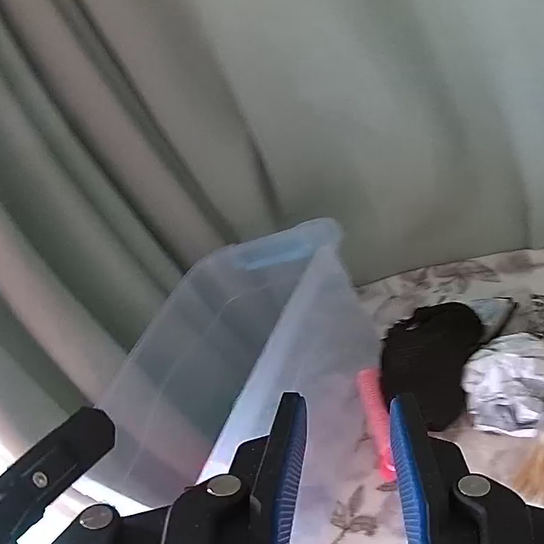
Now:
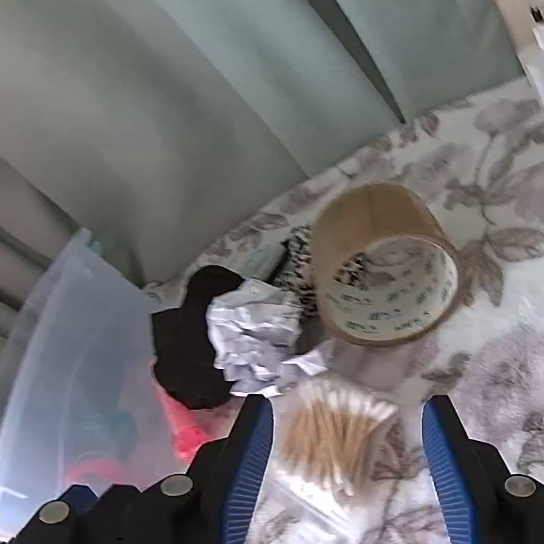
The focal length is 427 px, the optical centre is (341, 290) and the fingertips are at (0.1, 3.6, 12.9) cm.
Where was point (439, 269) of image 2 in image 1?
out of view
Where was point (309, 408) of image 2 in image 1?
out of view
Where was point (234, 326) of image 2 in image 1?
[514, 372]
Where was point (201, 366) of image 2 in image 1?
[438, 392]
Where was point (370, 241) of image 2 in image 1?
out of view
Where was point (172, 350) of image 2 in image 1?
[405, 370]
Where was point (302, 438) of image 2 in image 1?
[540, 475]
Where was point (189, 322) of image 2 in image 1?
[440, 351]
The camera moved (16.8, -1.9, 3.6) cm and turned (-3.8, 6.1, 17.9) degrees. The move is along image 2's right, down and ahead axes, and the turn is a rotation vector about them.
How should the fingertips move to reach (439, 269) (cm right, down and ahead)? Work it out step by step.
Match in image 1: out of view, so can't triangulate
Estimated depth: about 26.4 cm
Right of the camera = (x - centre x) * depth / focal length = (439 - 341) * 26.4 / 427 = 6.1 cm
Down from the camera = (y - centre y) * depth / focal length = (269 - 290) * 26.4 / 427 = -1.3 cm
Offset = (right, down, depth) - fingertips = (6.1, -1.3, 26.4) - (0.1, 3.6, 12.9) = (6.0, -4.9, 13.5) cm
Would closing now pinch that exact spot? no
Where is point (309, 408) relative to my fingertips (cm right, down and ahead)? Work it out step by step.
Match in image 1: out of view, so can't triangulate
Estimated depth: about 25.3 cm
Right of the camera: about -2.0 cm
Down from the camera: about 7.2 cm
Offset = (right, down, depth) - fingertips = (-2.0, 7.2, 25.3) - (0.1, 3.6, 12.9) = (-2.1, 3.6, 12.4) cm
Would closing now pinch that exact spot? no
